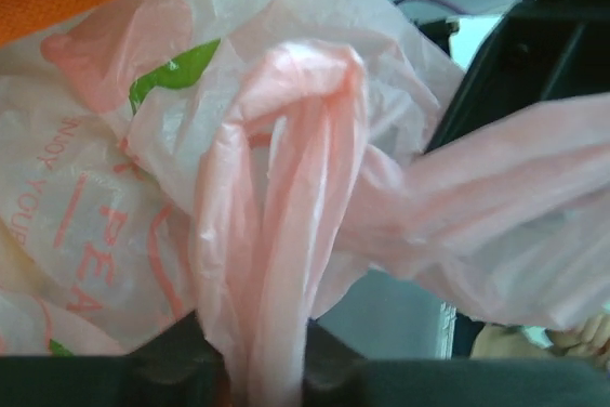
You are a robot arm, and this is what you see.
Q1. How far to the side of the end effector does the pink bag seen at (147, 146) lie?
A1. left by 4.7 centimetres

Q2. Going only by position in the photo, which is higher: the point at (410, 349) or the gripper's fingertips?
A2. the gripper's fingertips

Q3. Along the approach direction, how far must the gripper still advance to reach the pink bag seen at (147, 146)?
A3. approx. 6.7 centimetres

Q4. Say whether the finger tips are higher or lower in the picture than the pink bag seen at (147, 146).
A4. lower

